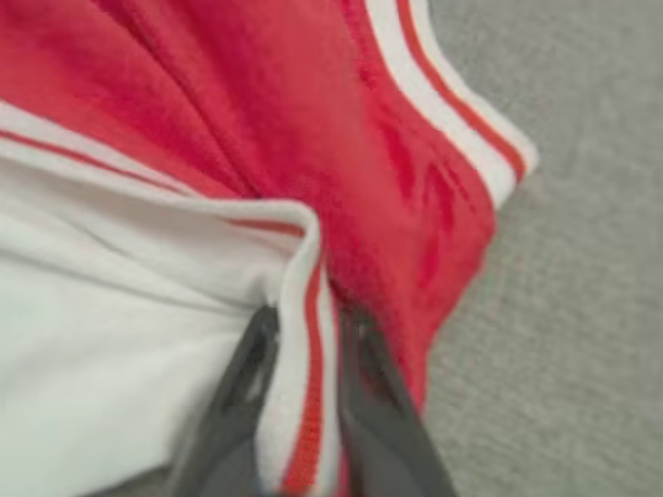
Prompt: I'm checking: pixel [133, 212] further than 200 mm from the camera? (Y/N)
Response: N

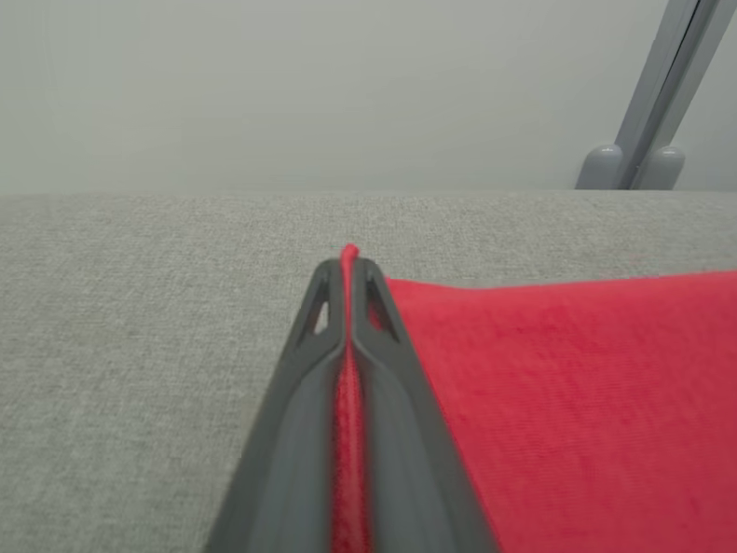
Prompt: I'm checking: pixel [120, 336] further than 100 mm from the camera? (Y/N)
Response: Y

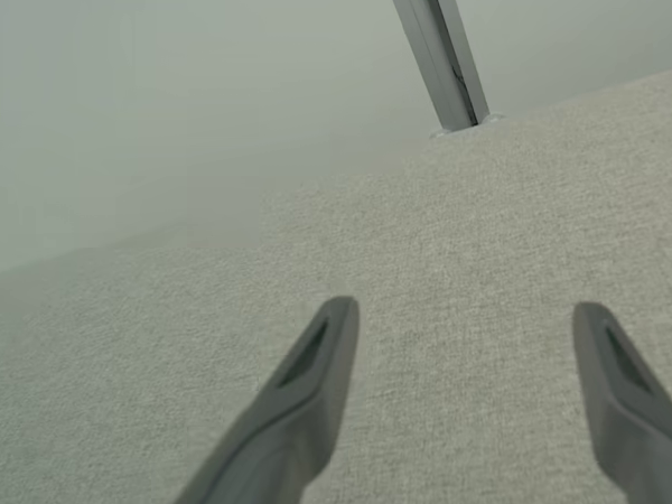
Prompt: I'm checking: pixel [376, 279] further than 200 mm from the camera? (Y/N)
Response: Y

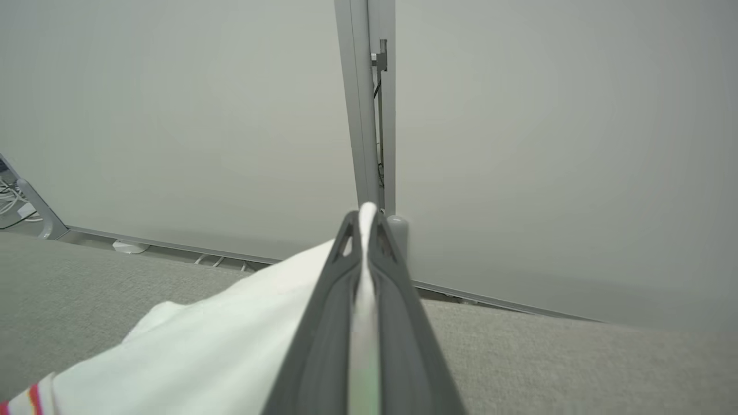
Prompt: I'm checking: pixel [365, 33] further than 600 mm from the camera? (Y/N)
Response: N

